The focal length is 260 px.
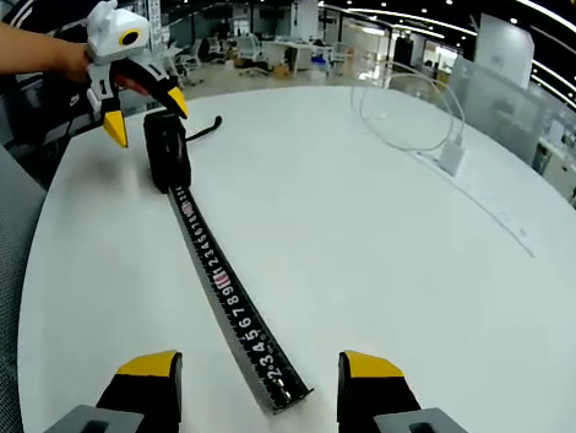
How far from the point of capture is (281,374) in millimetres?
132

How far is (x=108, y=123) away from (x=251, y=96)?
405 mm

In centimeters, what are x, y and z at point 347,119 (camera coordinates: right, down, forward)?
(12.4, -19.7, 49.6)

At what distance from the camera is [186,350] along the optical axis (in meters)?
0.148

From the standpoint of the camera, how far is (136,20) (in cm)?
20.7

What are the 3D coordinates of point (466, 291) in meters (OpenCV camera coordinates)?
(0.176, 0.070, 0.202)

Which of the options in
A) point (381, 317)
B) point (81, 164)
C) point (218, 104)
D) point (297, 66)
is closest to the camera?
point (381, 317)

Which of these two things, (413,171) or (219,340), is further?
(413,171)

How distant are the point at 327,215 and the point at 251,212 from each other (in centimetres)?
7.8

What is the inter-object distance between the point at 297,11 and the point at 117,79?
18.549 ft

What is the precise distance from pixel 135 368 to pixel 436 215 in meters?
0.327

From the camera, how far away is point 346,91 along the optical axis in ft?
2.324

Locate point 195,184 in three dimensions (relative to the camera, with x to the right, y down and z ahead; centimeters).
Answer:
(-10.8, -3.8, 29.0)

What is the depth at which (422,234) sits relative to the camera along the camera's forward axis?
0.256 metres

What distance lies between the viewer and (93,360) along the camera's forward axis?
0.408 feet

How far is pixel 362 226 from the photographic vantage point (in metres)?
0.257

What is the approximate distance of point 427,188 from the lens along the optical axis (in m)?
0.329

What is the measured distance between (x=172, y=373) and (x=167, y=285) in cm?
12.1

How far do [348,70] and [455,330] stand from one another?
513.3 centimetres

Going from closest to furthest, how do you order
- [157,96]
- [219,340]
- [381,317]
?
[219,340]
[381,317]
[157,96]

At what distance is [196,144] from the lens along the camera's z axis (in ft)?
1.212

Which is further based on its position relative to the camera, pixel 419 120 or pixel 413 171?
pixel 419 120
